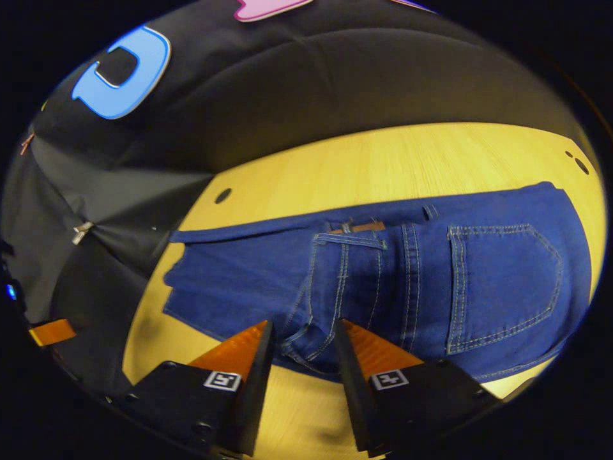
### Estimate the real-world distance between the surface at (235, 99) and the surface at (412, 104).
approx. 310 millimetres

### Estimate the real-world distance between the surface at (175, 109) and the surface at (311, 116).
approx. 277 millimetres

### Estimate the real-world distance between the surface at (387, 306) and the surface at (248, 156).
approx. 437 millimetres

### Checking: how far is the surface at (235, 99) from my camera right now?
approx. 278 millimetres

